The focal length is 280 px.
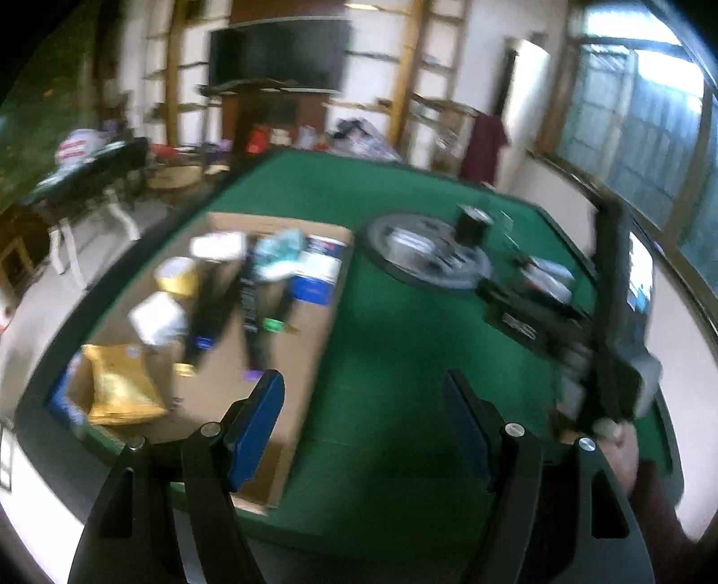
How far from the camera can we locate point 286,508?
13.7 centimetres

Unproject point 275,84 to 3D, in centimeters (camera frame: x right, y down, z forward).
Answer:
(-30.8, -80.5, 73.2)

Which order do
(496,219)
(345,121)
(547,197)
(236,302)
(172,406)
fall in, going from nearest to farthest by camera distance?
(172,406) < (236,302) < (496,219) < (547,197) < (345,121)

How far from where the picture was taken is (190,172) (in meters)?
1.688

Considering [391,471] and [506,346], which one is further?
[506,346]

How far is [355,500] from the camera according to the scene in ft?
0.488

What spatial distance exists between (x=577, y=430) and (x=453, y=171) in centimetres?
132.8

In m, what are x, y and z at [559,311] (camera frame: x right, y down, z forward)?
(0.181, 0.006, 0.203)

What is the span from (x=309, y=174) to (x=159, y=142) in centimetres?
254.4

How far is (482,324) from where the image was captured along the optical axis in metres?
0.286

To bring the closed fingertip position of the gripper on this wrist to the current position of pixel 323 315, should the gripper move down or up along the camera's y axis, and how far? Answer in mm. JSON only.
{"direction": "up", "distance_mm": 25}

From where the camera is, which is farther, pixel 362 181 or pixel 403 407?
pixel 362 181

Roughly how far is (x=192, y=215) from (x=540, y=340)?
1.524 ft

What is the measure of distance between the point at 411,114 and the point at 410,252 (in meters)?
1.951

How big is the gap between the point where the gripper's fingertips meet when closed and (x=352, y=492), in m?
0.093

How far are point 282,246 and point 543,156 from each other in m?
2.044

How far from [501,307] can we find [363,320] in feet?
0.458

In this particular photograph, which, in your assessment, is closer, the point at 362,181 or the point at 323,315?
the point at 323,315

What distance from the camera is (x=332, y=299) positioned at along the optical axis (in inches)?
9.96

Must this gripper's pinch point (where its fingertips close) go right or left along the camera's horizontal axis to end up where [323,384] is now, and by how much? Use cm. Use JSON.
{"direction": "left", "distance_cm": 2.9}

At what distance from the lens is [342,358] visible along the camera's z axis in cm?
23.1

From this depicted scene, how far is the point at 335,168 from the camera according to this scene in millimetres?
582

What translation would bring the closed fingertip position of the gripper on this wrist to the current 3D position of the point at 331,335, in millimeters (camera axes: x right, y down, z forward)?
(-25, -7, 116)

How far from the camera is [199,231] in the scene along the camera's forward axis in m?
0.291

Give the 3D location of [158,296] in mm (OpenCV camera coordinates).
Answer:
(-187, -8, 206)

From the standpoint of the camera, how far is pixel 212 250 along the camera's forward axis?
264 mm

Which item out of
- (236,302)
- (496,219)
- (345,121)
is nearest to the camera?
(236,302)
